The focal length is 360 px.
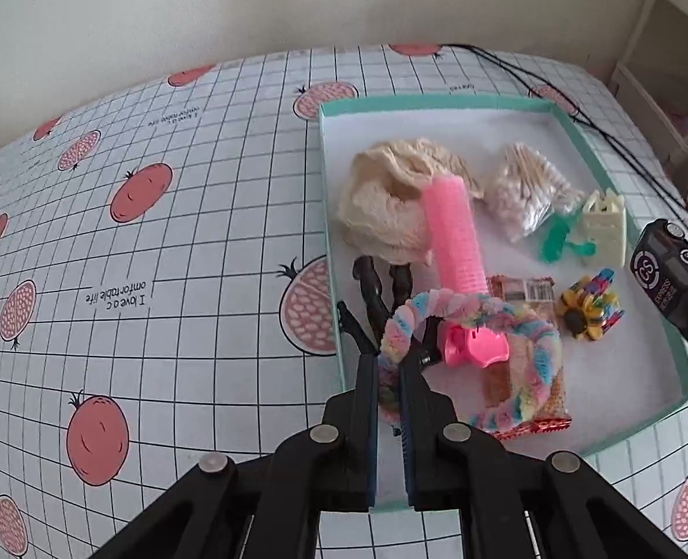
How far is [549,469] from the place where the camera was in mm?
61

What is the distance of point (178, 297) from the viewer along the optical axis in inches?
9.18

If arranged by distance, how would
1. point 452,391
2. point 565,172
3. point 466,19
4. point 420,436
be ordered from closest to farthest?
1. point 420,436
2. point 452,391
3. point 565,172
4. point 466,19

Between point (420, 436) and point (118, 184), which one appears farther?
point (118, 184)

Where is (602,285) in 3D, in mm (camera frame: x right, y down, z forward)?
(165, 5, 184)

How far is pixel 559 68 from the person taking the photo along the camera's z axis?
35.2 centimetres

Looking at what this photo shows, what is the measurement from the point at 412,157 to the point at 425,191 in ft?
0.100

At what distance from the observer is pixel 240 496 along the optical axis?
6.6cm

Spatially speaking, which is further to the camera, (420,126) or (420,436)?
(420,126)

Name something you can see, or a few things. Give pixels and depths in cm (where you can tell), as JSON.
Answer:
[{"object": "pastel fuzzy ring", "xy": [523, 332]}, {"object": "cream clip", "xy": [604, 229], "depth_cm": 19.7}, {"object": "snack packet", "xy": [517, 290], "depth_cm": 19.7}, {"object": "teal-rimmed white tray", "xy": [560, 137], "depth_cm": 27.4}, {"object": "pink hair roller", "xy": [454, 235], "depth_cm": 19.1}, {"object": "pomegranate-print grid cloth", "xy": [124, 252], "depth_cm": 25.4}]

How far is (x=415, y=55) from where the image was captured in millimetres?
355

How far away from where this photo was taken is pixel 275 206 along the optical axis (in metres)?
0.261

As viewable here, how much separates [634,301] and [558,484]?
22.6cm

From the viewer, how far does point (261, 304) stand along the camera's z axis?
0.227m

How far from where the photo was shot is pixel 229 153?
0.963 feet

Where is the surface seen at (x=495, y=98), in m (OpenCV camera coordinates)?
(0.137, -0.169, 0.277)

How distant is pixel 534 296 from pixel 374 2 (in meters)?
0.422

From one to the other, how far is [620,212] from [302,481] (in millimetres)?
244
